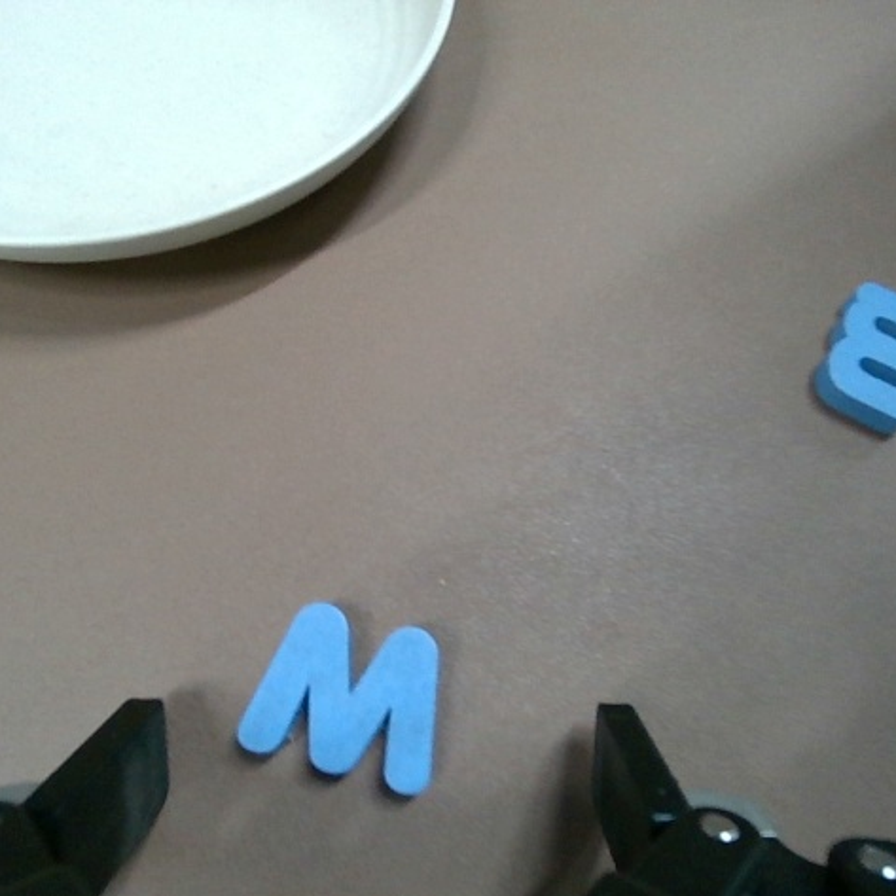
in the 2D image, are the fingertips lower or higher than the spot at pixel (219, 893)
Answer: Higher.
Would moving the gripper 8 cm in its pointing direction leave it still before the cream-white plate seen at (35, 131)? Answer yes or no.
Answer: No.
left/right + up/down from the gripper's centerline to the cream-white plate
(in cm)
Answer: left 10.0, up 15.1
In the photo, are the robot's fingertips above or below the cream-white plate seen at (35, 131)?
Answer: Below.
